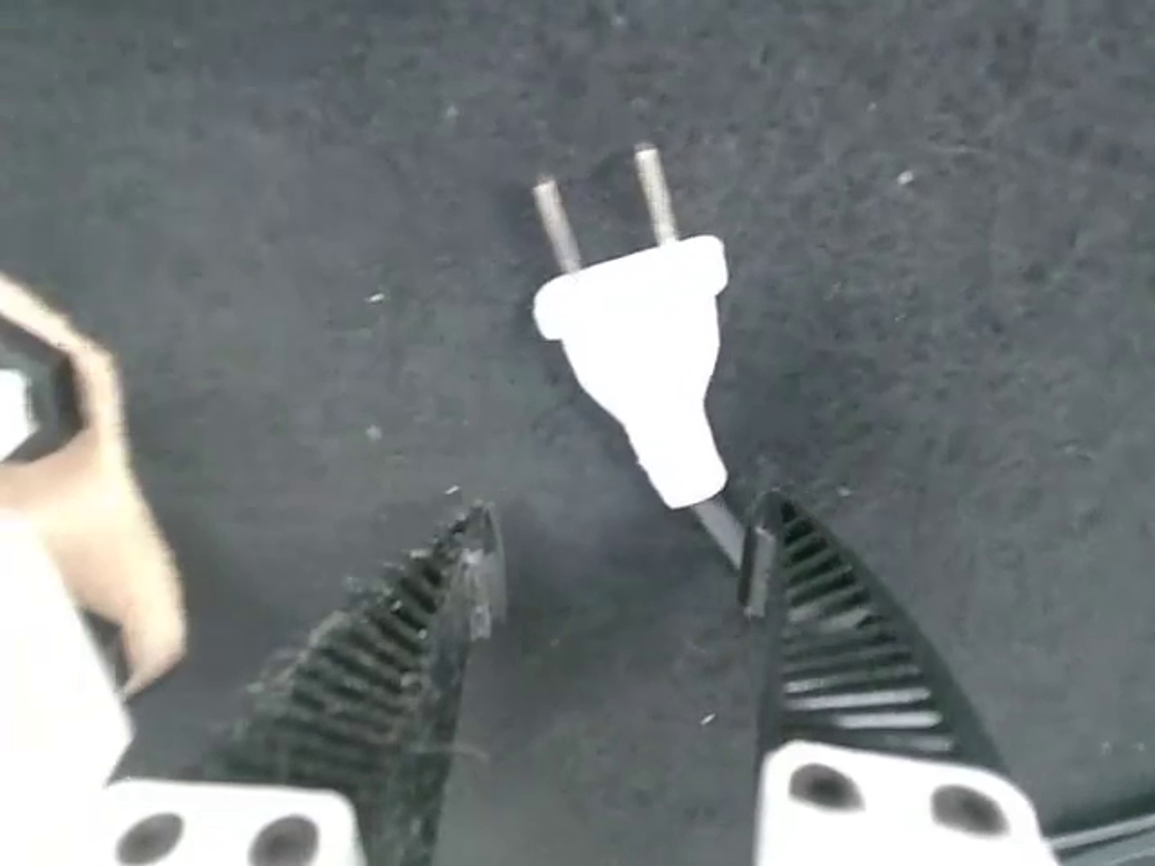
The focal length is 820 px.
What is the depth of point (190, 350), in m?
0.117
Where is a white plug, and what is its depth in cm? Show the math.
Pixel: (636, 354)
Endpoints: (538, 327), (717, 327)
Apparent span = 717 - 538 = 179 px
Actual span ~ 2.5 cm
Depth = focal length * actual span / apparent span = 820 * 2.5 / 179 = 11.5 cm
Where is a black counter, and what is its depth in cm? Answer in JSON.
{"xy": [941, 165], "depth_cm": 10.8}
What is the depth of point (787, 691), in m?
0.090
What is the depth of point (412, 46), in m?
0.100
